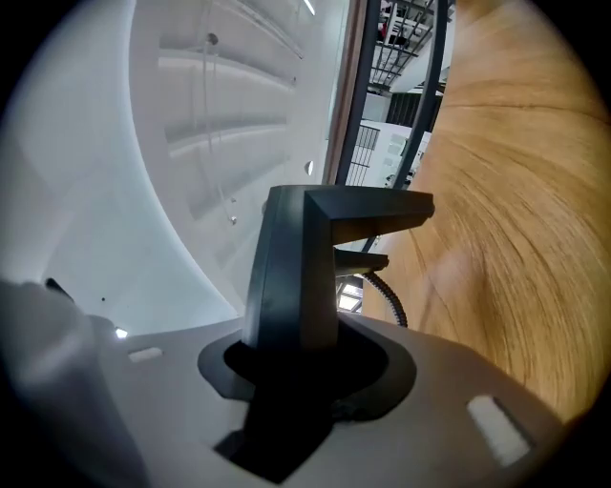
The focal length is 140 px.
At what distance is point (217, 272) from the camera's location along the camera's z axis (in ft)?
5.804

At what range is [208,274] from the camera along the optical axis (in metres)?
1.610

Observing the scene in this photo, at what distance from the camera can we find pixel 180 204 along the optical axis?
1.004 metres

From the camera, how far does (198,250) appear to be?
1358 millimetres
